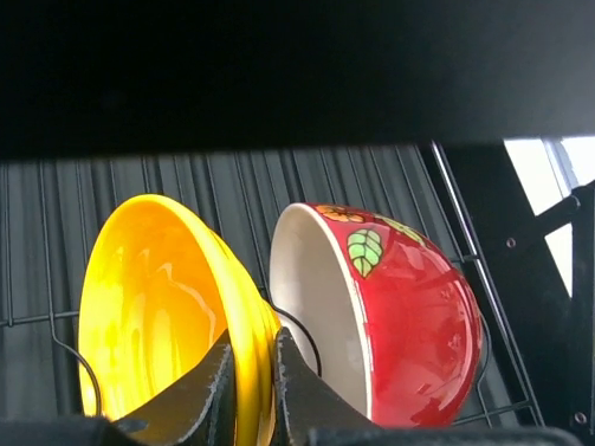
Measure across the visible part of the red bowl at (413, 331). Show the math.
Actual size ≈ 10.8 cm
Edge pixels: (274, 230), (472, 388)
Size in pixels = √((472 − 274)² + (388 − 230)²) = 253 px
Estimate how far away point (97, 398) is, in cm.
19.3
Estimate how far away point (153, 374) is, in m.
0.197
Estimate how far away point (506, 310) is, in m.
0.265
